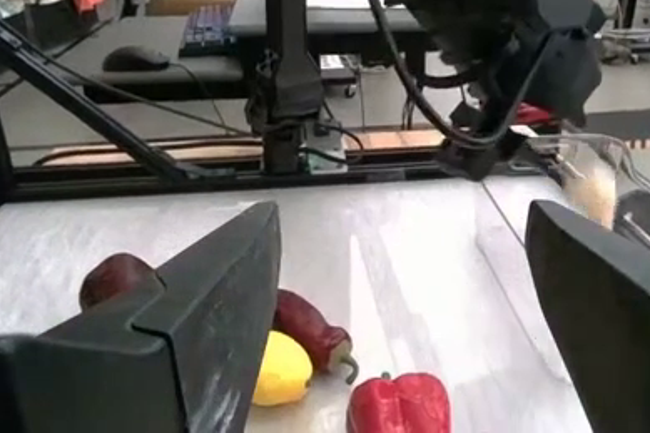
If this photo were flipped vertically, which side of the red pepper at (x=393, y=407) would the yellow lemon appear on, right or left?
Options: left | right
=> left
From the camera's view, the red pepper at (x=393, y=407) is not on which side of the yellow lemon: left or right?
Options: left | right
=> left
